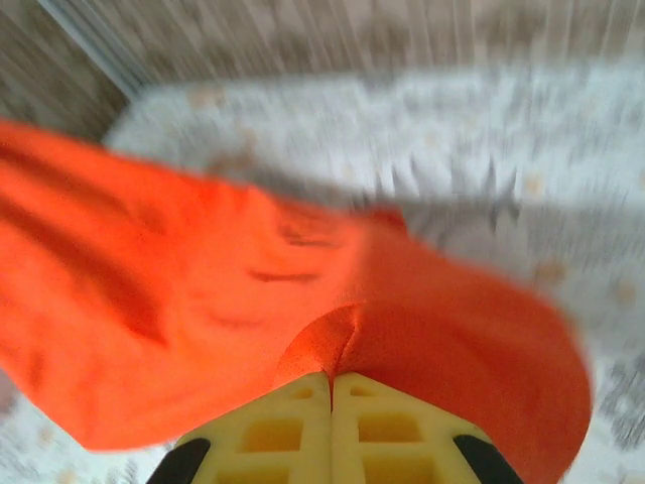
| additional distance the surface at (235,56) beyond the surface at (488,89) (millimetres) | 205 |
| sensor-to-surface at (524,50) distance (millimetres) | 421 |
| extra camera distance the surface at (55,35) compared to the surface at (589,46) (millimetres) | 234 |
| the surface at (304,151) observed depth (millimetres) | 452 |
| the surface at (213,422) camera distance (millimetres) | 69 |
